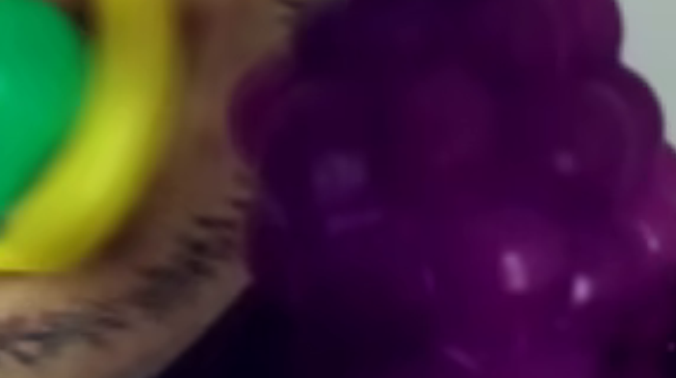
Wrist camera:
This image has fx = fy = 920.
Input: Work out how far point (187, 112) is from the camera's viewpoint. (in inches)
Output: It's about 14.0 inches away.
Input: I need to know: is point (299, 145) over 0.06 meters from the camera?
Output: yes
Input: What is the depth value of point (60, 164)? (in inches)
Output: It's about 12.7 inches away.
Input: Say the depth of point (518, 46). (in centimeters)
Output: The camera is 10.8 centimeters from point (518, 46).
